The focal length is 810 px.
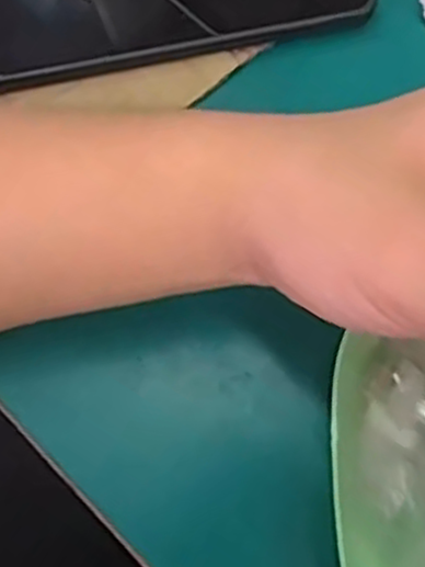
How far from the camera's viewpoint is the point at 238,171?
0.192m

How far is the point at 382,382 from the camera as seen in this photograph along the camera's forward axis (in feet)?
0.925

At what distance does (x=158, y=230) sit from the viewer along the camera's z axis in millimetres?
205

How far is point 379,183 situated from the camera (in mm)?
162

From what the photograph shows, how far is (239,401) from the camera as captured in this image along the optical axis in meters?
0.346

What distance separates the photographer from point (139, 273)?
0.700 ft

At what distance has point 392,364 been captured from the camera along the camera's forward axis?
28.2cm
